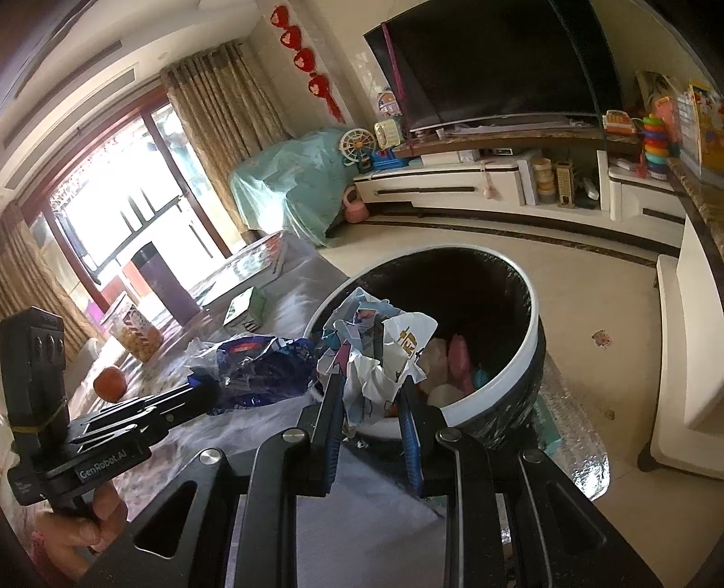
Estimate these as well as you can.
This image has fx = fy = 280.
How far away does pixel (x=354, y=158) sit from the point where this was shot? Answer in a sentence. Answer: Pixel (x=354, y=158) sits 153.6 centimetres from the camera.
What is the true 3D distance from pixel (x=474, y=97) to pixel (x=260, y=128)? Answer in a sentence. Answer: Going straight from pixel (x=474, y=97) to pixel (x=260, y=128) covers 183.4 centimetres.
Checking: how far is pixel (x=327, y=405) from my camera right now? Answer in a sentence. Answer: Along the camera's viewing axis, pixel (x=327, y=405) is 9.3 centimetres out.
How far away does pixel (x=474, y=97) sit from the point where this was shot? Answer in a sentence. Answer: Pixel (x=474, y=97) sits 88.2 centimetres from the camera.
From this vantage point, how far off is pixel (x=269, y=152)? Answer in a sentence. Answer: Measured from the camera, pixel (x=269, y=152) is 180.0 centimetres away.
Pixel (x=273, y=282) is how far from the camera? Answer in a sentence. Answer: Looking through the camera, pixel (x=273, y=282) is about 38.4 centimetres away.
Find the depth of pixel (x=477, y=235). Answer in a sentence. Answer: From where the picture was taken, pixel (x=477, y=235) is about 111.4 centimetres away.
